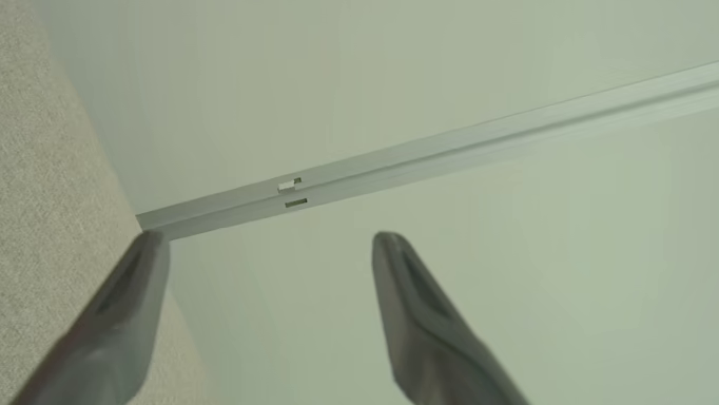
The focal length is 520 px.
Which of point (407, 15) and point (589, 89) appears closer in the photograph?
point (407, 15)

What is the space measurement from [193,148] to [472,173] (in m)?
0.423

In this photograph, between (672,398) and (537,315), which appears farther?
(672,398)

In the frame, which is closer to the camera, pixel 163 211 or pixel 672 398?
pixel 163 211

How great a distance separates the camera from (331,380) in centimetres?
98.9

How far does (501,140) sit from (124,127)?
21.48 inches

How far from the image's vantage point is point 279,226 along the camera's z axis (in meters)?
0.822

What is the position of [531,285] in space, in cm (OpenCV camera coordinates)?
(28.7, 14.2, 94.5)

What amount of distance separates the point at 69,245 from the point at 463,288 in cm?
72.9

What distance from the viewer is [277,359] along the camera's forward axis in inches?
37.20

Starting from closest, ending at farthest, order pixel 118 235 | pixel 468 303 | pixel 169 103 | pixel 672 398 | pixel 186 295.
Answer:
pixel 118 235 → pixel 169 103 → pixel 186 295 → pixel 468 303 → pixel 672 398

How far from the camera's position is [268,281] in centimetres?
86.5

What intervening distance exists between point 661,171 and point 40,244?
88.7 cm

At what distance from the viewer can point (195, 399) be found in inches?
18.11

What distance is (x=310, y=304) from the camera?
901 mm

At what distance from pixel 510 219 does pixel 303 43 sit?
0.435 metres

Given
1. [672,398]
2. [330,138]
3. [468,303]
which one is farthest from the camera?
[672,398]

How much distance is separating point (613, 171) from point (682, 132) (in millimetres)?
107

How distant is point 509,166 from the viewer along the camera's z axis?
0.840 meters

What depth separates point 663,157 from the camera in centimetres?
87.2

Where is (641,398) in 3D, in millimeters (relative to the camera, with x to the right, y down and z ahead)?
(547, 387, 1114)

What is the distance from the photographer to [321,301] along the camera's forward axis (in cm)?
90.0

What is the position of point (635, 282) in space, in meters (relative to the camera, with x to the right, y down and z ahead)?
(0.462, 0.137, 0.974)
